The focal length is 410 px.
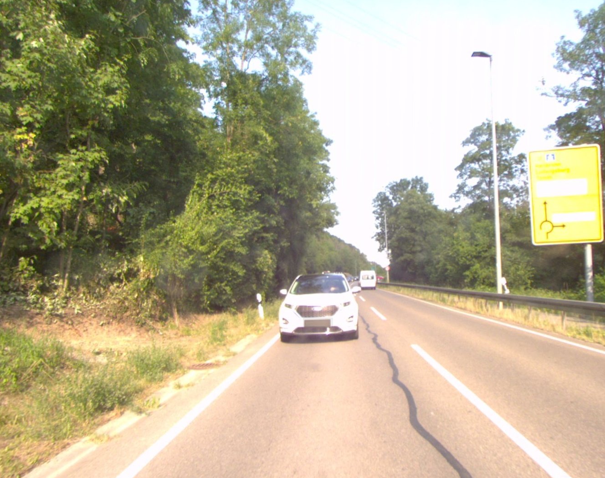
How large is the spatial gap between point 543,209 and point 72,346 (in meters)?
14.5

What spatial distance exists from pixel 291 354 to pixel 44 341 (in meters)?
5.12

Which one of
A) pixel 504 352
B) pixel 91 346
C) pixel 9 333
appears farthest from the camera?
pixel 91 346

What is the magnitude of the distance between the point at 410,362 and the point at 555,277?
28.2 meters

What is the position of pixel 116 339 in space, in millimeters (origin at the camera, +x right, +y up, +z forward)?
(-4299, -2385, 9922)

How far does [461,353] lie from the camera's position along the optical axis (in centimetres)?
811

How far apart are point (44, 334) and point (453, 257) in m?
30.9

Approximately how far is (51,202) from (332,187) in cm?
1529

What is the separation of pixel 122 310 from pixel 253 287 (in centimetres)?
837

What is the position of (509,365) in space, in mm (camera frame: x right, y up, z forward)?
(3687, -2224, 6860)

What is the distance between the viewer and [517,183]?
38054 mm

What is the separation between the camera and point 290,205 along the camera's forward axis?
23.7 m

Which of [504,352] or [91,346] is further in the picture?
[91,346]

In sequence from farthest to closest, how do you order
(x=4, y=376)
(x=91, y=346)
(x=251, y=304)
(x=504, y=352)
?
(x=251, y=304) > (x=91, y=346) > (x=504, y=352) > (x=4, y=376)

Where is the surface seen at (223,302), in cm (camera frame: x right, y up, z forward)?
(-282, -236, 1535)

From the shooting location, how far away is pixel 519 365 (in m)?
6.80

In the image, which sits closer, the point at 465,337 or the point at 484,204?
the point at 465,337

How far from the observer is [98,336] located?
993 centimetres

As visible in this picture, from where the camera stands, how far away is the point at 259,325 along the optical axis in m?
14.6

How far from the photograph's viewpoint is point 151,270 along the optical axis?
10543 mm

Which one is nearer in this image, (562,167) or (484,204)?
(562,167)

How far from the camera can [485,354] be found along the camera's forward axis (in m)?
7.82

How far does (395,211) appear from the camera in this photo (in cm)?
7184
